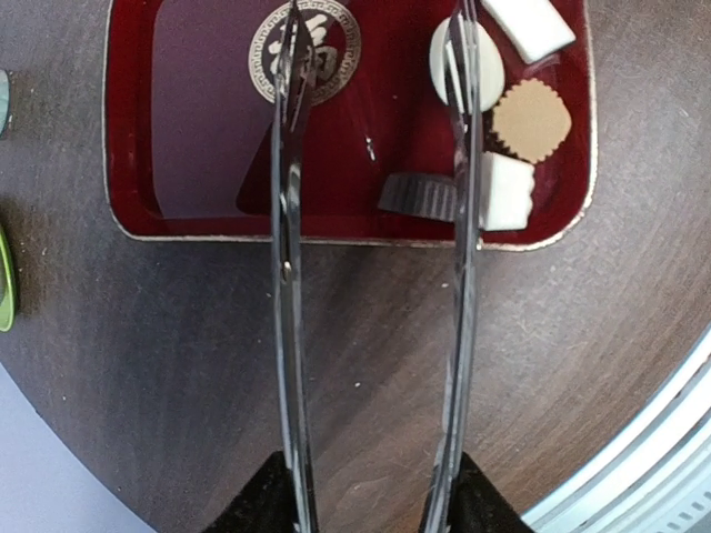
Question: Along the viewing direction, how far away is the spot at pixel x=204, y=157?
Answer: The camera is 173 mm from the spot at pixel x=204, y=157.

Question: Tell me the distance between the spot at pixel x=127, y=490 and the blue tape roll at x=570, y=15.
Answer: I can't answer that: there isn't a blue tape roll in the photo.

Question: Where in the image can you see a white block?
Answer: x=532, y=24

